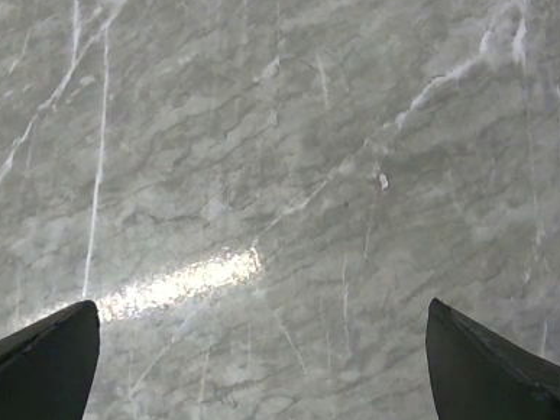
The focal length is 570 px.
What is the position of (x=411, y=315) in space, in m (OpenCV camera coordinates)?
(0.063, 0.050, 0.270)

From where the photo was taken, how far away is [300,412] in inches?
10.80

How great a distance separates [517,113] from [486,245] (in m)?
0.064

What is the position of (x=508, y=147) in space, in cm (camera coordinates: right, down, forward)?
(10.8, -2.9, 27.1)

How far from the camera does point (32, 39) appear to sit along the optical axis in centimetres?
33.6

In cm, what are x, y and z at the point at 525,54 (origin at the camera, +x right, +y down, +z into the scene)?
(11.7, -7.4, 27.5)

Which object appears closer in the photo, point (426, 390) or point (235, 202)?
point (426, 390)

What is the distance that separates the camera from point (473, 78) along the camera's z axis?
0.279 meters

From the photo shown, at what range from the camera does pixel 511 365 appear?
0.097m

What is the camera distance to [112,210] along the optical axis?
31.0 centimetres

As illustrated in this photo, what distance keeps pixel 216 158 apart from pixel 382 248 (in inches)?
3.86

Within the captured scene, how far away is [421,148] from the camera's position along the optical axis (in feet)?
0.917

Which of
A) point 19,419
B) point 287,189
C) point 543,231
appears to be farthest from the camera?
point 287,189

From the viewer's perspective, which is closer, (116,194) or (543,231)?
(543,231)

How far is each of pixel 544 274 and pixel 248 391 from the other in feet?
0.500

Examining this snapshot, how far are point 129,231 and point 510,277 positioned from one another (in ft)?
0.637

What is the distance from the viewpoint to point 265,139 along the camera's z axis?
0.297m

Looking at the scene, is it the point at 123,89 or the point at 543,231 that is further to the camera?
the point at 123,89

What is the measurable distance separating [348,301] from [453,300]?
0.050 metres

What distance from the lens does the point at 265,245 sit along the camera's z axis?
0.949 ft

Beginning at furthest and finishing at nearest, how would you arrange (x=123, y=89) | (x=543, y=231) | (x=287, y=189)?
1. (x=123, y=89)
2. (x=287, y=189)
3. (x=543, y=231)

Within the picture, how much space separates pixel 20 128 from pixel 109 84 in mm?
59

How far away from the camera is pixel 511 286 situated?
26.2cm
